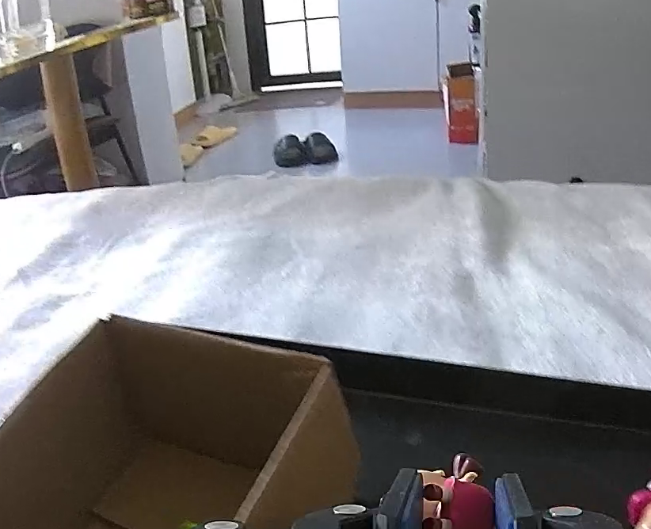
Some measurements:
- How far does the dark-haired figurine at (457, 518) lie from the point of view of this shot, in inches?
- approx. 4.6 inches
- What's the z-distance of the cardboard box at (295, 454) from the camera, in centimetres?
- approx. 23.1 centimetres
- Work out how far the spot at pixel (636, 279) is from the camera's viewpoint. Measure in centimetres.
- approx. 46.1 centimetres
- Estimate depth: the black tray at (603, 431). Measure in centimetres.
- approx. 31.2 centimetres
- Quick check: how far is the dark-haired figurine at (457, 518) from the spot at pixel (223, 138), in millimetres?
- approx. 2655 millimetres
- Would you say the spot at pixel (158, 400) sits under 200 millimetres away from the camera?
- nope
